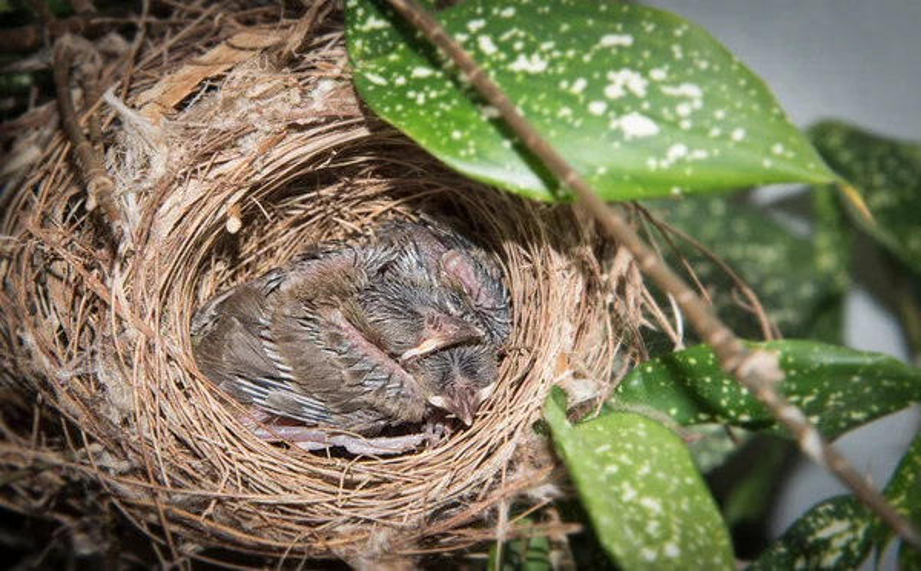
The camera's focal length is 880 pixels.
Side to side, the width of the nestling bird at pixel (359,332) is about 4.0 centimetres.
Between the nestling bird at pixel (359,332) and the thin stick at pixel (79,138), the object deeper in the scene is the nestling bird.
